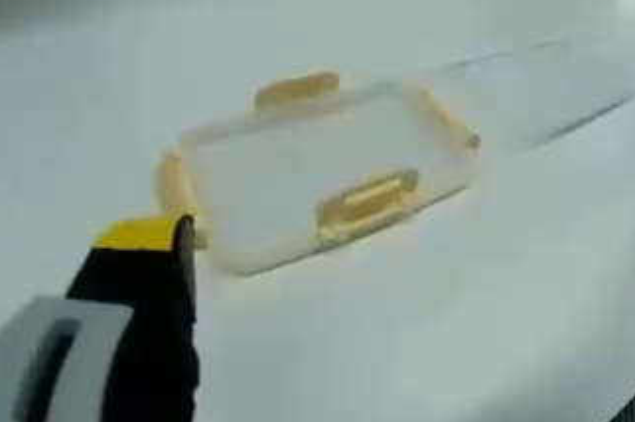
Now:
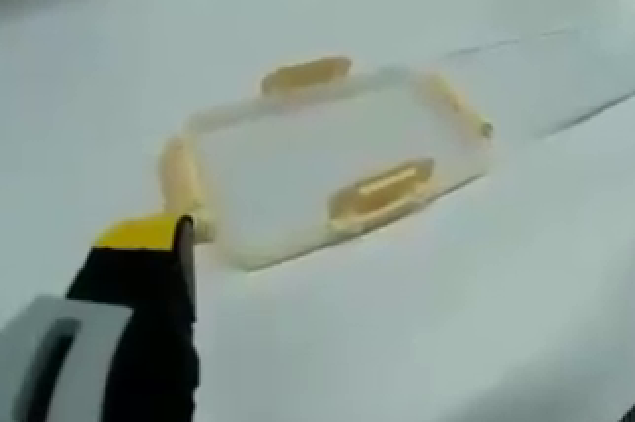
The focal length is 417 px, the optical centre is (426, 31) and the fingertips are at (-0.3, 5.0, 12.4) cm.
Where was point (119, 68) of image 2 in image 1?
[117, 83]
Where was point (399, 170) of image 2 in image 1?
[385, 181]
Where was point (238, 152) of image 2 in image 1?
[232, 164]
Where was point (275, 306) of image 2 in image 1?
[269, 311]
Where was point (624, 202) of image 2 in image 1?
[614, 212]
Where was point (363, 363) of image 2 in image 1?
[352, 366]
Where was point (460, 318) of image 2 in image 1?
[447, 324]
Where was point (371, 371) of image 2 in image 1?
[360, 374]
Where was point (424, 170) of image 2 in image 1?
[410, 181]
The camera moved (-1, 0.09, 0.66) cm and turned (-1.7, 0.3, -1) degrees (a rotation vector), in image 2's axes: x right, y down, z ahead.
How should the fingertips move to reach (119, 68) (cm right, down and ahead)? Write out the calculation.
In image 1: (117, 83)
Lens distortion: too large to triangulate
Depth by eye: about 25.2 cm
Right of the camera: about -23.3 cm
Down from the camera: about 2.8 cm
Offset = (right, down, depth) - fingertips = (-23.3, 2.8, 25.2) - (-0.3, 5.0, 12.4) = (-23.0, -2.2, 12.8) cm
Between the fingers? no
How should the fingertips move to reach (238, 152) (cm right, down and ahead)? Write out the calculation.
In image 1: (232, 164)
Lens distortion: too large to triangulate
Depth by eye: about 22.1 cm
Right of the camera: about -11.1 cm
Down from the camera: about 7.2 cm
Offset = (right, down, depth) - fingertips = (-11.1, 7.2, 22.1) - (-0.3, 5.0, 12.4) = (-10.8, 2.2, 9.7) cm
Between the fingers? no
